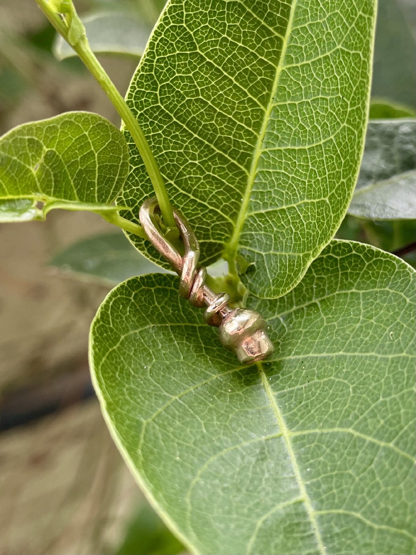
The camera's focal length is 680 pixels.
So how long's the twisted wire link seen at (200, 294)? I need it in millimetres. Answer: 26 mm
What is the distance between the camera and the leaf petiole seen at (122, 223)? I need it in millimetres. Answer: 92 mm
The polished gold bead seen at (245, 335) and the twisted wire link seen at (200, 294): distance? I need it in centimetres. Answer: 0.8 cm
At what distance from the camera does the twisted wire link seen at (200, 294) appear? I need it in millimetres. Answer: 90 mm
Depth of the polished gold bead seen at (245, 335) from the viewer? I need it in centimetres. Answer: 8.7 cm
